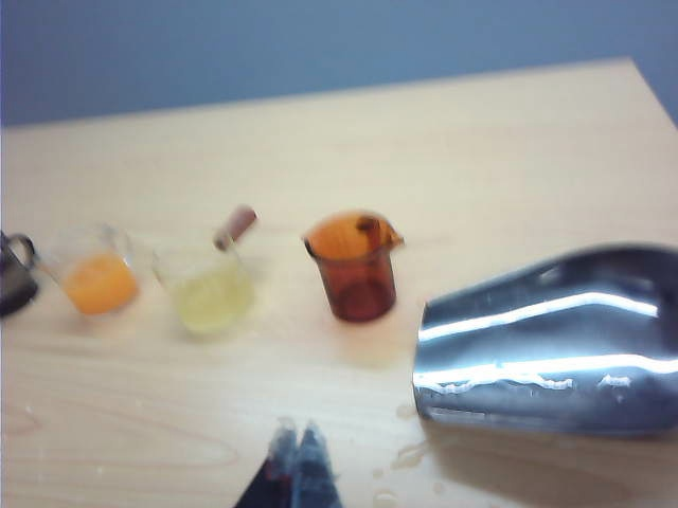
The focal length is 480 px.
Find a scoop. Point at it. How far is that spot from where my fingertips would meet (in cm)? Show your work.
Where the fingertips would meet: at (300, 439), depth ≈ 9.6 cm
Scoop: at (546, 339), depth ≈ 27.5 cm
Forward = object depth - fingertip depth = 27.5 - 9.6 = 17.9 cm
Right of the fingertips ≈ 12.3 cm
Down from the fingertips ≈ 1.2 cm
Straight-line distance = √(forward² + right² + down²) = √(17.9² + 12.3² + 1.2²) = 21.8 cm
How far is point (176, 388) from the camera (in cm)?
32.3
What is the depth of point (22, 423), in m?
0.323
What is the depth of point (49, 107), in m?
0.863
